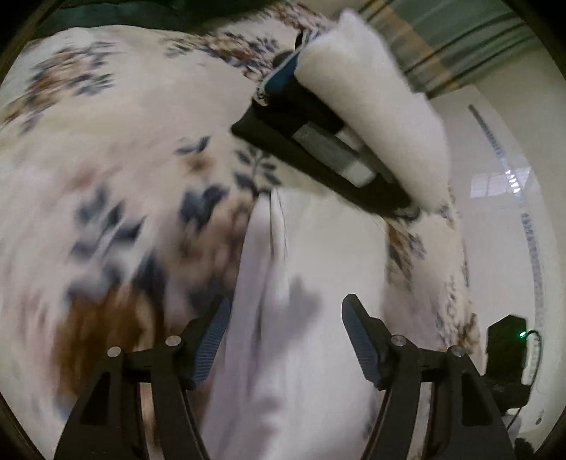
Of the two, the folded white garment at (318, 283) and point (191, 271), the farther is the folded white garment at (318, 283).
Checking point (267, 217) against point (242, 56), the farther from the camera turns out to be point (242, 56).
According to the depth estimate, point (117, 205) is 12.4cm from the camera.
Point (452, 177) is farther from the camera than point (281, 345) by 49.0cm.
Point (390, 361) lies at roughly 6.7cm from the camera.
